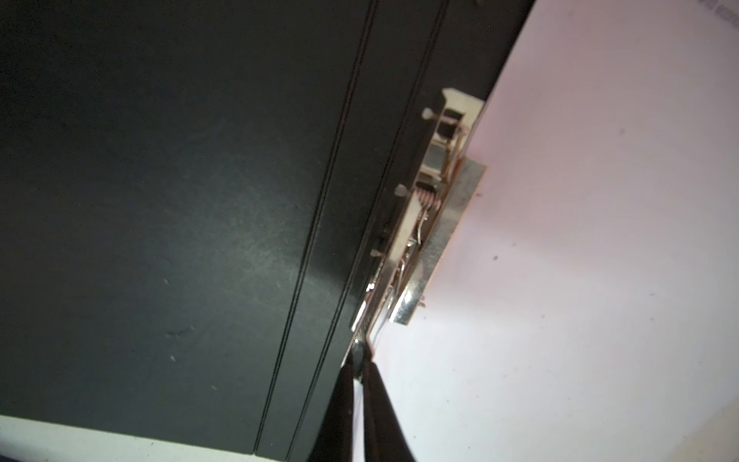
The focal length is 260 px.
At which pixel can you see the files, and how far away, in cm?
(231,216), 9.6 cm

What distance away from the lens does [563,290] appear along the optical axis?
114mm

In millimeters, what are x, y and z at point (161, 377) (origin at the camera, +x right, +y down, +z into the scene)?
(-96, 69, 128)

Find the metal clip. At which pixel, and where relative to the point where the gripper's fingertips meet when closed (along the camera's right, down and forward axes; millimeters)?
(432,224), offset (28, -52, 0)

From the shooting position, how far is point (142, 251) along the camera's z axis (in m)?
0.10

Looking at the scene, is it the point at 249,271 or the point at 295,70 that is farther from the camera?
the point at 249,271

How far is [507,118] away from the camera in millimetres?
85

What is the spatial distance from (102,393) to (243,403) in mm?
70

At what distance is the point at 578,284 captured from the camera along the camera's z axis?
0.11m

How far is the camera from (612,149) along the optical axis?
91 mm

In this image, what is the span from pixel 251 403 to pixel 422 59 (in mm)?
165

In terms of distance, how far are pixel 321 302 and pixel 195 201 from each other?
2.41 inches

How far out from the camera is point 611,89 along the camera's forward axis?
0.08m

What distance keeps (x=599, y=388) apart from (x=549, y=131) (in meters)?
0.14

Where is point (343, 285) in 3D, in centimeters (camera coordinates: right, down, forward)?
(-0.6, 2.2, 10.9)

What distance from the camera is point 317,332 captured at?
0.390 ft

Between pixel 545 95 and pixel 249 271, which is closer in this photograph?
pixel 545 95

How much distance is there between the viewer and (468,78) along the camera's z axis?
3.17 inches

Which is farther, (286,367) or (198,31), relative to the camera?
(286,367)
